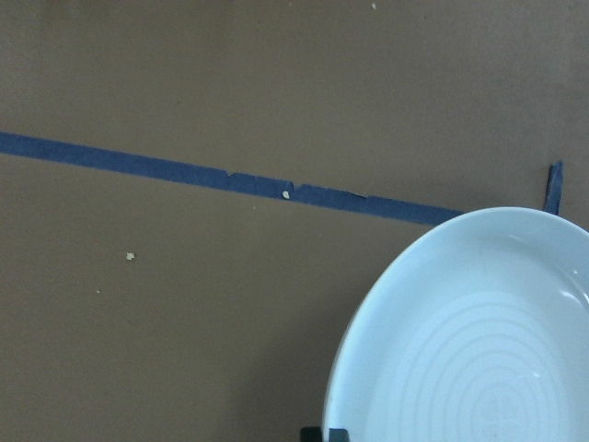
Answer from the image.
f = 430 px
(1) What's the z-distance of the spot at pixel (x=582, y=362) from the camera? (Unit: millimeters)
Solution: 199 mm
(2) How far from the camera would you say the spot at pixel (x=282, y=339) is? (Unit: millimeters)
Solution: 199 mm
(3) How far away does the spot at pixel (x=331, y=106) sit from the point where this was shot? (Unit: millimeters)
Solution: 214 mm
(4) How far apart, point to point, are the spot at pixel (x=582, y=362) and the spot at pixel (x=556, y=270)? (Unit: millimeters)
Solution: 46 mm
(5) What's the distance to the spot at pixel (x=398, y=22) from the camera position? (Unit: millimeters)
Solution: 223 mm
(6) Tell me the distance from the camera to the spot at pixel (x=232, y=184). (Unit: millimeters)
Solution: 205 mm
